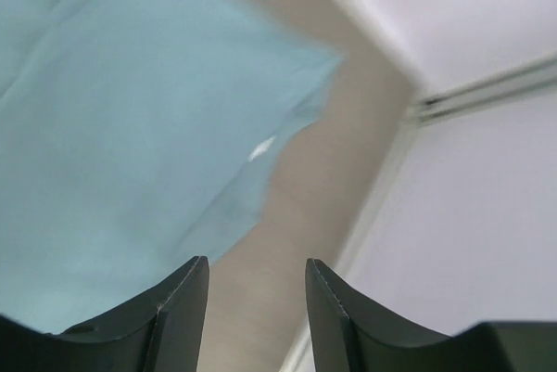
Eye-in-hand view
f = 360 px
Would you say the blue cloth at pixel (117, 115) is left or right of the gripper?
Left

How far past the fingertips, in the pointing direction, is the blue cloth?
About 22.0 centimetres

